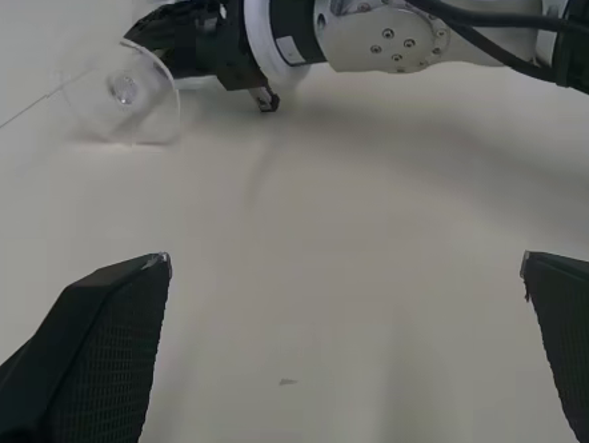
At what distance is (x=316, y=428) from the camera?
18.5cm

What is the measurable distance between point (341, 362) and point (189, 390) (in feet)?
0.194

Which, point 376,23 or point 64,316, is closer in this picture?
point 64,316

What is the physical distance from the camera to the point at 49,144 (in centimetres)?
31.7

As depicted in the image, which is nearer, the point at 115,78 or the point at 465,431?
the point at 465,431

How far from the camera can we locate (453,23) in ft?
0.764

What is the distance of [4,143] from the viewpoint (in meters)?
0.319

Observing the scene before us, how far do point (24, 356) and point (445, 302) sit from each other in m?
0.197

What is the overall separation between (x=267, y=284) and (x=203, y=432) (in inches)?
2.90

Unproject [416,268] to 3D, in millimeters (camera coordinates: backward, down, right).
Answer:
(-247, 22, 57)

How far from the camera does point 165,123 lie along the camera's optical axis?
0.326m

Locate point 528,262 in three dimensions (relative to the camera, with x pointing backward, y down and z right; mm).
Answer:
(-98, 8, 44)

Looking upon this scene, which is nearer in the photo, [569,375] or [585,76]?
[569,375]

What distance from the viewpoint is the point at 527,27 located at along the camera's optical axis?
22.6 cm

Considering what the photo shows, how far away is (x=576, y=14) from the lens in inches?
8.67

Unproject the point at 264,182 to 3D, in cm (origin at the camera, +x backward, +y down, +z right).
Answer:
(-29.3, -2.2, -1.7)

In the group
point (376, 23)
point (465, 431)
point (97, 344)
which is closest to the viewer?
point (97, 344)

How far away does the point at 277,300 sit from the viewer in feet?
0.756

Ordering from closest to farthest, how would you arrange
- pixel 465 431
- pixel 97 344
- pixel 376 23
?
pixel 97 344
pixel 465 431
pixel 376 23

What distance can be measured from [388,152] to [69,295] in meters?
0.262

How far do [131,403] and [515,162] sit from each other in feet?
0.951

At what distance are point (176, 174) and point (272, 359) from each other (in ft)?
0.444

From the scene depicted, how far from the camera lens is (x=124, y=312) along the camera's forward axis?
7.9 centimetres
